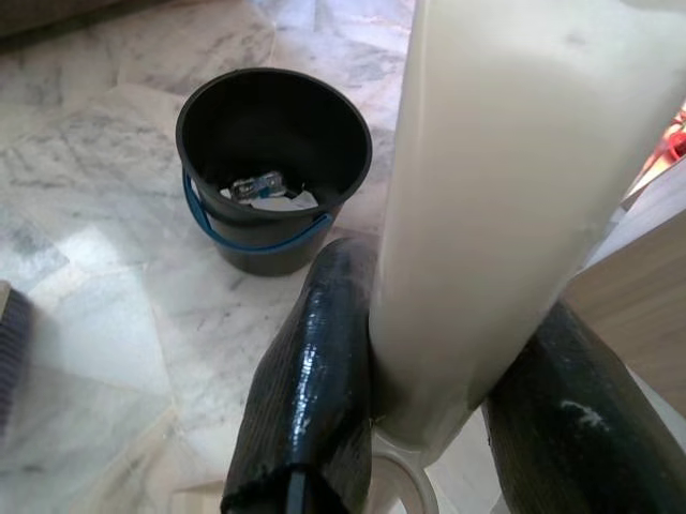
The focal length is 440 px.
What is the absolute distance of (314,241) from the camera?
718 millimetres

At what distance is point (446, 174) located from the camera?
6.8 centimetres

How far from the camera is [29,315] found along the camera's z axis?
0.718 metres

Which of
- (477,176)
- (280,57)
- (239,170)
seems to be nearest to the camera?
(477,176)

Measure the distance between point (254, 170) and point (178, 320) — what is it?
1.066 feet

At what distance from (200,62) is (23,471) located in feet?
2.932

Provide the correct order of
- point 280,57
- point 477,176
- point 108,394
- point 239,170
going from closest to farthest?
point 477,176 < point 108,394 < point 239,170 < point 280,57

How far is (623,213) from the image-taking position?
105.2cm

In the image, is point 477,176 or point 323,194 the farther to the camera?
point 323,194

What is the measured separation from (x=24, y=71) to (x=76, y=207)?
1.215 ft

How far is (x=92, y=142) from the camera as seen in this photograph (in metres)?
0.894

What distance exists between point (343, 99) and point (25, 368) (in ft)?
2.160

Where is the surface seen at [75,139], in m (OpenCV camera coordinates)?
(-0.549, -0.231, 0.889)

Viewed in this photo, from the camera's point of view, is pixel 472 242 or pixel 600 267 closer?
pixel 472 242

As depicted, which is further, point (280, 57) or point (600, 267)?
point (280, 57)

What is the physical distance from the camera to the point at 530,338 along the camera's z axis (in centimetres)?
6.3

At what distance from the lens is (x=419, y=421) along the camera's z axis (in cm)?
7.2

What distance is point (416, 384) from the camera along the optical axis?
6.5cm

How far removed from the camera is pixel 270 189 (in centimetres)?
88.2

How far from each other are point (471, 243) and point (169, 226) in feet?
2.807

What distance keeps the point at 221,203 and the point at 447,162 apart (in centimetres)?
56.1

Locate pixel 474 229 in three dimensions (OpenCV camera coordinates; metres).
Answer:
(0.021, -0.004, 0.071)

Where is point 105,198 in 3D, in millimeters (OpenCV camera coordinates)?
(-464, -105, 847)
